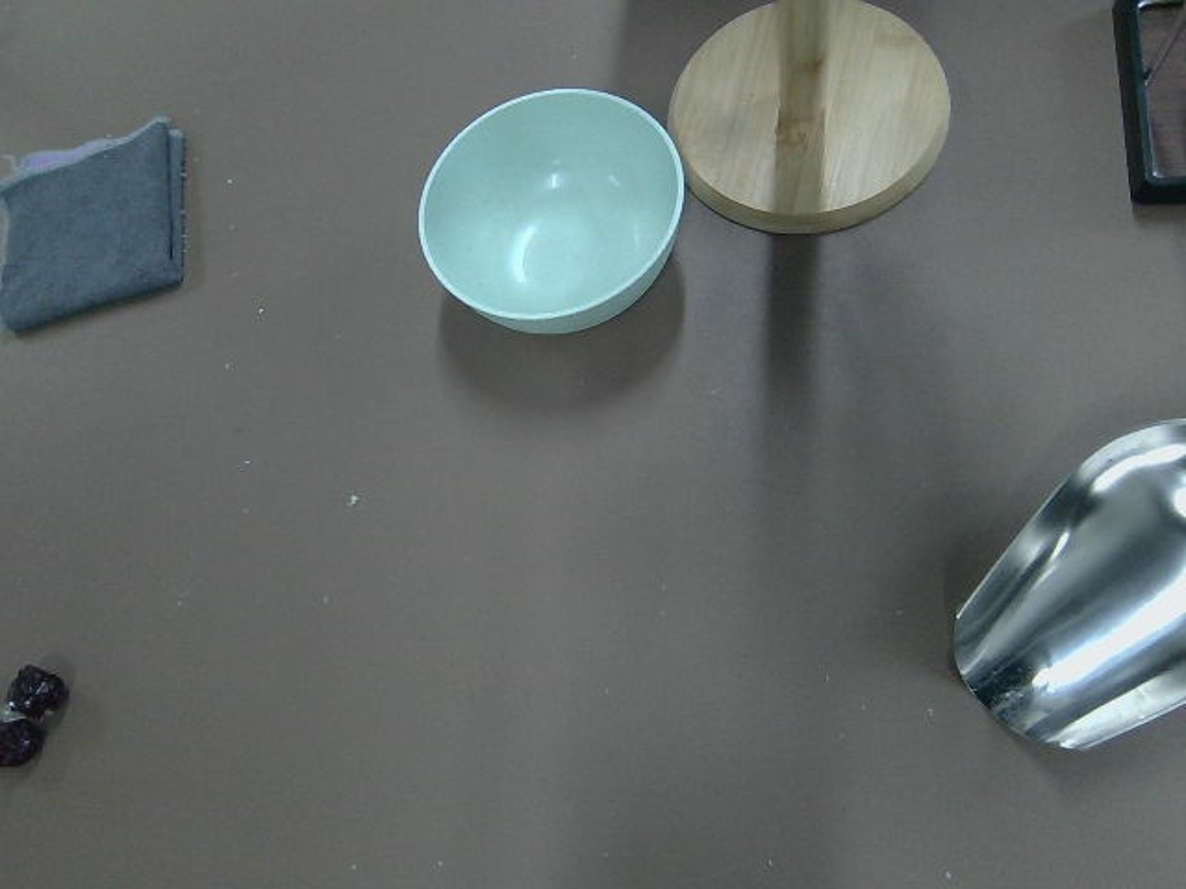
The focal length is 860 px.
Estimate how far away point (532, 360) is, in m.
0.457
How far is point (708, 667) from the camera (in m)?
0.387
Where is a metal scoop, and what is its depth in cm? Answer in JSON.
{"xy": [1072, 628], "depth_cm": 34.4}
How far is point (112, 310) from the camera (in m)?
0.526
